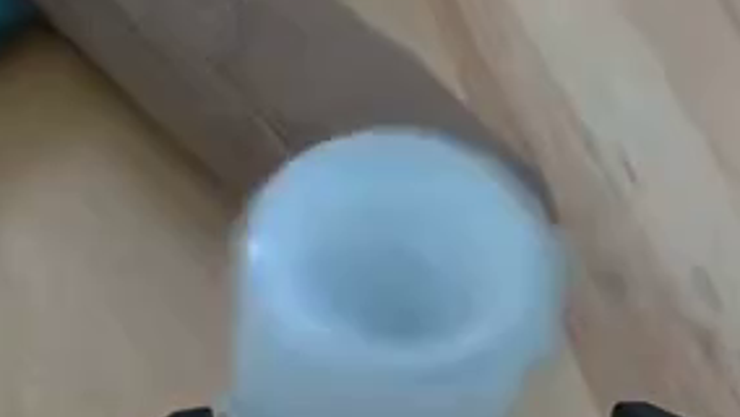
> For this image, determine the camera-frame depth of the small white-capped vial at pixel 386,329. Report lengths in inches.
~3.4 in
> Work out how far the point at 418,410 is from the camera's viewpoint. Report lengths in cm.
~8.4 cm
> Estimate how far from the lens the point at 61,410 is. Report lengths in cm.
~13.4 cm
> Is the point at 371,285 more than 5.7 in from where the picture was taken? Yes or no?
No
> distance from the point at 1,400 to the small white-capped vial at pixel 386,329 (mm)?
~80 mm
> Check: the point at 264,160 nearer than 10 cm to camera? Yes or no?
No
